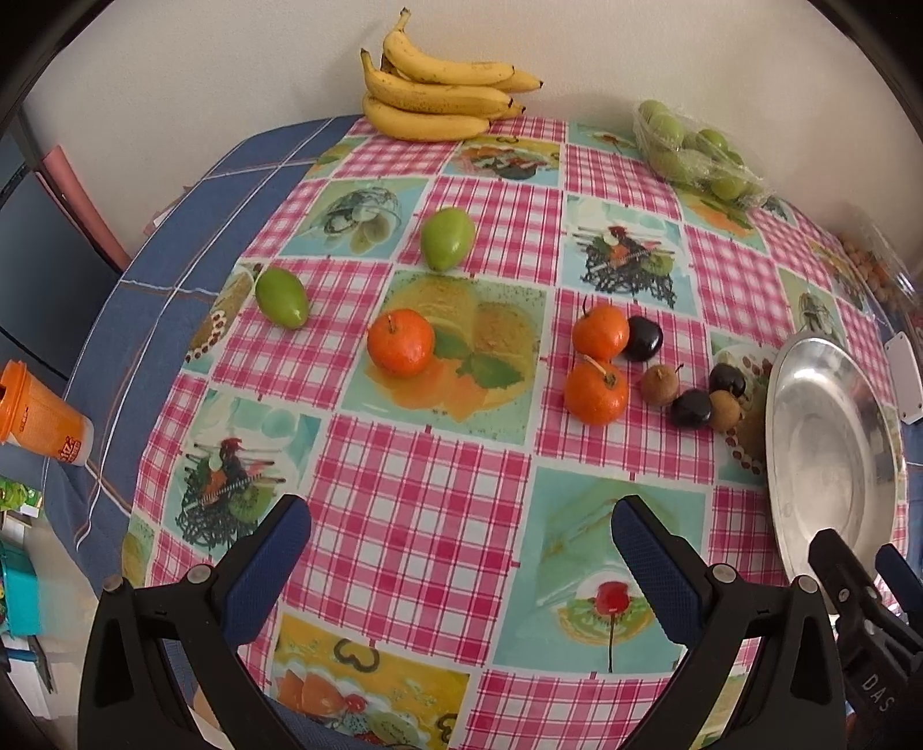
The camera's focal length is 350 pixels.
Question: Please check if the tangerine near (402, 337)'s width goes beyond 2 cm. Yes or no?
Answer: yes

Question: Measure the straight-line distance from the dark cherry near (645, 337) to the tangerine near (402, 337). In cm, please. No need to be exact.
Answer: My estimate is 15 cm.

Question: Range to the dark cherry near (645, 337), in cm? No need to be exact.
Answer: Estimated at 20 cm.

